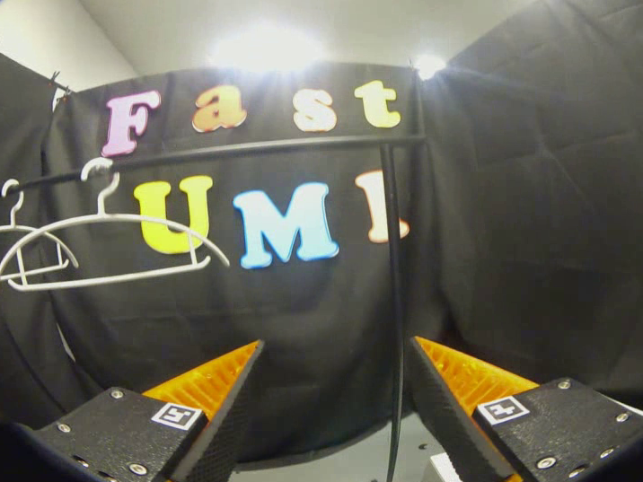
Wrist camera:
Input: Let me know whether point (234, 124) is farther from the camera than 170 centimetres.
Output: no
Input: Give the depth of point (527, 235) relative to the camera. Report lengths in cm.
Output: 68.8
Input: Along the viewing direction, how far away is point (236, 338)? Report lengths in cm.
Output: 90.7
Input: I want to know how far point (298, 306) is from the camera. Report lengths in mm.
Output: 957
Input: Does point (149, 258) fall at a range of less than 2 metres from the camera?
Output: yes
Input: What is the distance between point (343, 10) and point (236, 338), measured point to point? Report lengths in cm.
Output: 287.7
